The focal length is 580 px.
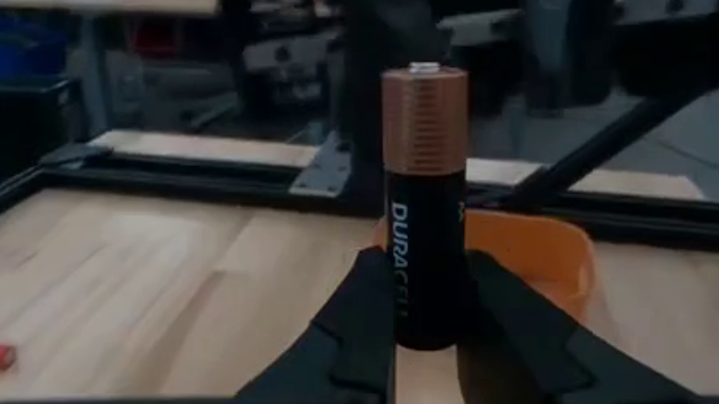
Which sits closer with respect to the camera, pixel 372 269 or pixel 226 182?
pixel 372 269

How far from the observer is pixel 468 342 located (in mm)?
88

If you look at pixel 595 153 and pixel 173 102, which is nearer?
pixel 595 153

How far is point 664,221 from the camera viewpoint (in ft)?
1.80

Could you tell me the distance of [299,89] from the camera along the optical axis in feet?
0.73

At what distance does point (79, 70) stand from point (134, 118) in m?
0.39

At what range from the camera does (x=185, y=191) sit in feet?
2.00

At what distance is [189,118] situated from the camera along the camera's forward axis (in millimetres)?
3396

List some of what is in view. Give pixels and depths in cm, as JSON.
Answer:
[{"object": "black-and-copper cylindrical battery", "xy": [422, 200], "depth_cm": 9.2}]

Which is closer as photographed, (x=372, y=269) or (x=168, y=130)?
(x=372, y=269)

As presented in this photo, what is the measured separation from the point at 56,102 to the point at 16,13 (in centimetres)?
156.5

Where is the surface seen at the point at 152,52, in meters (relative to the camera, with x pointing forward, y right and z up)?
(3.485, -1.264, 0.912)

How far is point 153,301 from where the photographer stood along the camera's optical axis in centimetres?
45.4

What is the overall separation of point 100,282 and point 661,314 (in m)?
0.45

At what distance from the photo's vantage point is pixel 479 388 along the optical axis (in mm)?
85

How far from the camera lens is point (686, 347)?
408 millimetres

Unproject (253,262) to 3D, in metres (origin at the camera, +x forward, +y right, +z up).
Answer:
(0.506, -0.092, -0.052)

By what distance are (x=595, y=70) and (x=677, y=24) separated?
4.2 cm
